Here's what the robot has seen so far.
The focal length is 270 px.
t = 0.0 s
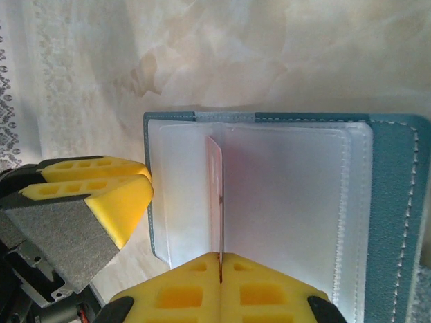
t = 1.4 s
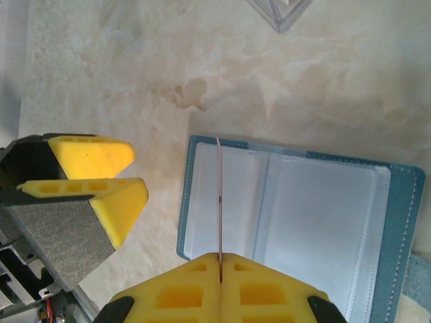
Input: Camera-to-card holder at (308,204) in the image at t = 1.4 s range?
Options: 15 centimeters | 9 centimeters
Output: 15 centimeters
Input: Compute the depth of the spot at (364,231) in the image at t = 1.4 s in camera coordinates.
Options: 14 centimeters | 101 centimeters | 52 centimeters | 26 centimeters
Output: 14 centimeters
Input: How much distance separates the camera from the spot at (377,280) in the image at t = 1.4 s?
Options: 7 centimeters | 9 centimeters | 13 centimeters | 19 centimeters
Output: 13 centimeters
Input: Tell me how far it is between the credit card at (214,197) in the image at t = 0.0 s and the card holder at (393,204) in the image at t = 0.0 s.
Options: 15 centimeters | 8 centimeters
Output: 8 centimeters
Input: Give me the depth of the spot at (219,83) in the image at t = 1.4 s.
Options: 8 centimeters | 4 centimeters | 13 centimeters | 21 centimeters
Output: 21 centimeters
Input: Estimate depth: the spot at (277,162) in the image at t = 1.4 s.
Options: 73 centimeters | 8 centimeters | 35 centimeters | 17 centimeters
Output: 17 centimeters
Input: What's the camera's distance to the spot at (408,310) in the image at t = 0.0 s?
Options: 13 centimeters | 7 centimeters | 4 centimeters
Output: 7 centimeters
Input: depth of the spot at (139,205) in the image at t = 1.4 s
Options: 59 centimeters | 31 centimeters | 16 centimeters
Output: 16 centimeters
